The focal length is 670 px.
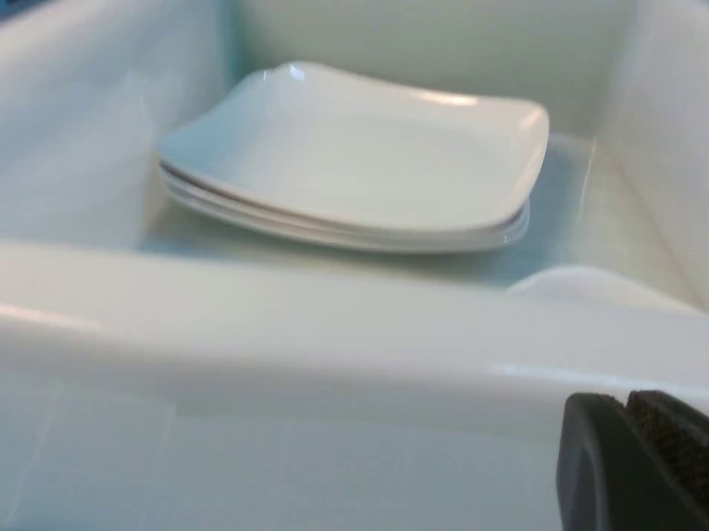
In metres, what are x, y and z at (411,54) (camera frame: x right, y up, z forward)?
(0.048, 0.177, 0.561)

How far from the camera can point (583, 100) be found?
0.56 meters

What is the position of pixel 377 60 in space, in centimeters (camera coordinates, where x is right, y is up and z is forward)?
(1.9, 17.4, 56.6)

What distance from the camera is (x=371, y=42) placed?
22.01 inches

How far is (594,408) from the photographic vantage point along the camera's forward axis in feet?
0.34

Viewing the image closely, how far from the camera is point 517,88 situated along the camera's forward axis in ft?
1.86

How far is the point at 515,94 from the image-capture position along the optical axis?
57.0 cm

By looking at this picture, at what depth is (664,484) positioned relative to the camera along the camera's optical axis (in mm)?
88

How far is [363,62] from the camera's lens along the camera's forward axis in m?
0.57

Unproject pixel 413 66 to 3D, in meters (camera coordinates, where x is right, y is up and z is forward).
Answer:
(0.050, 0.169, 0.566)

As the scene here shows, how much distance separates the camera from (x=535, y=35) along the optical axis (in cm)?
54.5

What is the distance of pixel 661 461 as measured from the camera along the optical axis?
0.09 meters
